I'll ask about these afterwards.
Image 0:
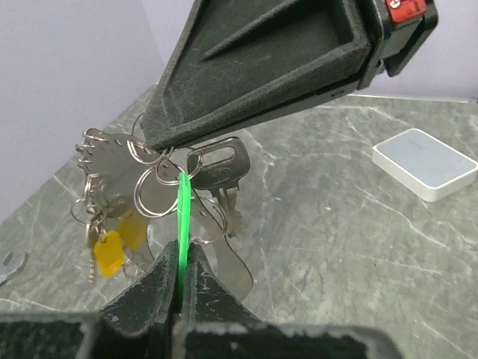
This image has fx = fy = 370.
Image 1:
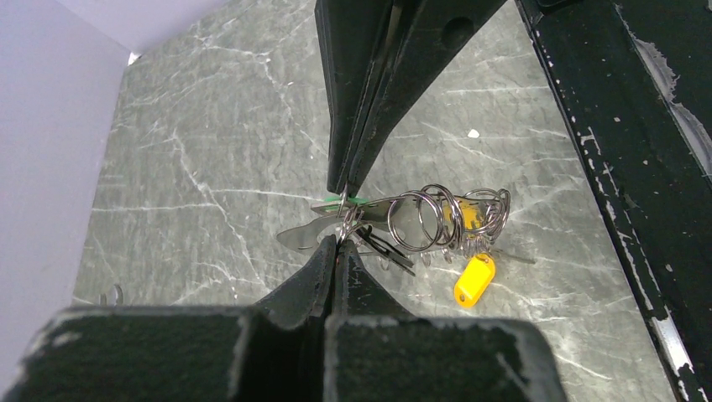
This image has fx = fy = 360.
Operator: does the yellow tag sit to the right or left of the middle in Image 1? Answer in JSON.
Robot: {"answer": "right"}
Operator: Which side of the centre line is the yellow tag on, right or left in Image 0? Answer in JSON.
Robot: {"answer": "left"}
